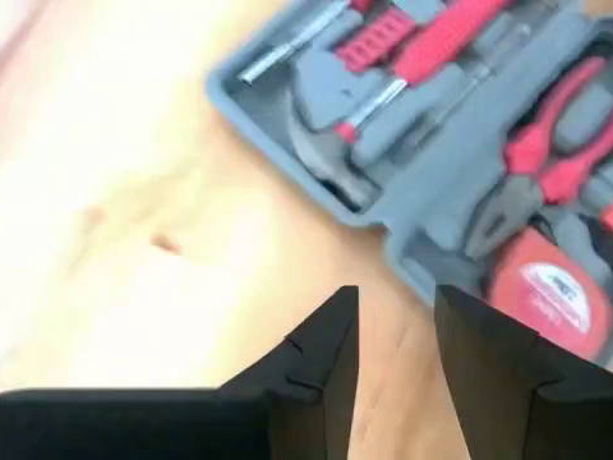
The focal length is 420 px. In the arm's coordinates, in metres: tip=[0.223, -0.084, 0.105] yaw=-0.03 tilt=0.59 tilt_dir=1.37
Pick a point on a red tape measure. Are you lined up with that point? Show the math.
Red tape measure: pixel (545, 294)
Spot straight below the gripper: (351, 319)
Offset right in the picture ≈ 0.099 m
Offset up in the picture ≈ 0.011 m
Picture right, in the arm's axes = (cos(yaw), sin(yaw)) = (cos(-0.03), sin(-0.03)) = (1.000, -0.030)
Picture up, in the arm's axes = (-sin(yaw), cos(yaw)) = (0.030, 1.000)
Move = offset right * picture right + offset up * picture up = 0.099 * (1.000, -0.030) + 0.011 * (0.030, 1.000) = (0.099, 0.008) m
Goal = tip + move = (0.223, -0.084) + (0.099, 0.008) = (0.322, -0.076) m
Length of the move = sqrt(0.099^2 + 0.008^2) = 0.099 m
Lined up (within 0.02 m)? 0.099 >= 0.02, so no
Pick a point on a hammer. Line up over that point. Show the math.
Hammer: pixel (327, 161)
Spot straight below the gripper: (351, 319)
Offset right in the picture ≈ -0.015 m
Offset up in the picture ≈ 0.084 m
Picture right, in the arm's axes = (cos(yaw), sin(yaw)) = (cos(-0.03), sin(-0.03)) = (1.000, -0.030)
Picture up, in the arm's axes = (-sin(yaw), cos(yaw)) = (0.030, 1.000)
Move = offset right * picture right + offset up * picture up = -0.015 * (1.000, -0.030) + 0.084 * (0.030, 1.000) = (-0.012, 0.084) m
Goal = tip + move = (0.223, -0.084) + (-0.012, 0.084) = (0.211, 0.000) m
Length of the move = sqrt((-0.012)^2 + 0.084^2) = 0.085 m
Lined up already (within 0.02 m)? 0.085 >= 0.02, so no
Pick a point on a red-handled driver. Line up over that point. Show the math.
Red-handled driver: pixel (437, 37)
Spot straight below the gripper: (351, 319)
Offset right in the picture ≈ 0.047 m
Offset up in the picture ≈ 0.157 m
Picture right, in the arm's axes = (cos(yaw), sin(yaw)) = (cos(-0.03), sin(-0.03)) = (1.000, -0.030)
Picture up, in the arm's axes = (-sin(yaw), cos(yaw)) = (0.030, 1.000)
Move = offset right * picture right + offset up * picture up = 0.047 * (1.000, -0.030) + 0.157 * (0.030, 1.000) = (0.052, 0.156) m
Goal = tip + move = (0.223, -0.084) + (0.052, 0.156) = (0.275, 0.072) m
Length of the move = sqrt(0.052^2 + 0.156^2) = 0.164 m
Lined up already (within 0.02 m)? 0.164 >= 0.02, so no
